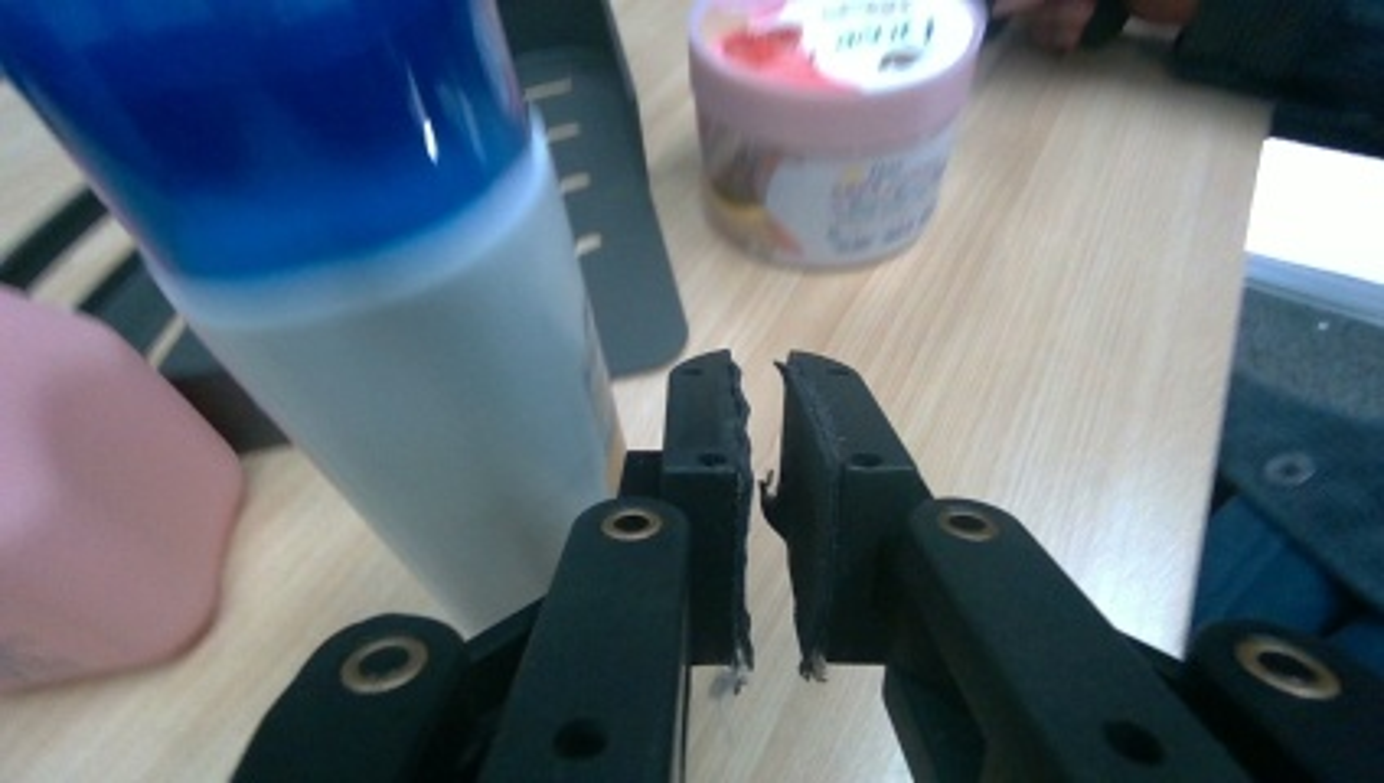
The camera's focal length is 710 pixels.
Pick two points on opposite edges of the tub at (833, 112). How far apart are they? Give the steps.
True size ~ 8.3 cm
Opposite edges: (700, 135), (951, 135)
Size in pixels = 951 - 700 = 251 px
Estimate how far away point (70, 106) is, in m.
0.06
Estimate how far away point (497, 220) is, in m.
0.08
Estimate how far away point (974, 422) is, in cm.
21.6
